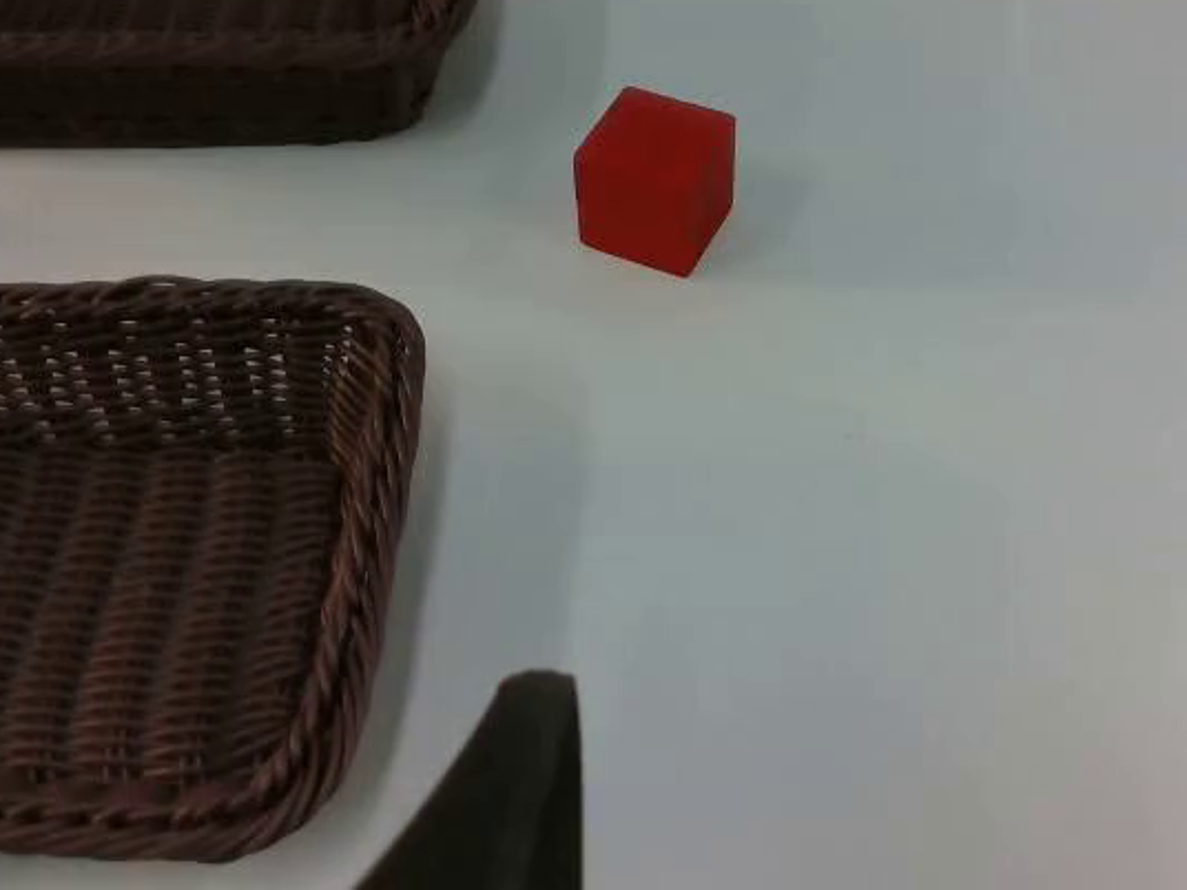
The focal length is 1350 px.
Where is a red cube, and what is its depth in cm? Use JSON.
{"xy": [656, 158], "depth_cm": 51.8}
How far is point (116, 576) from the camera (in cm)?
44.7
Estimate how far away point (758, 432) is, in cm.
48.9
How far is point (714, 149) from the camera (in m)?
0.522
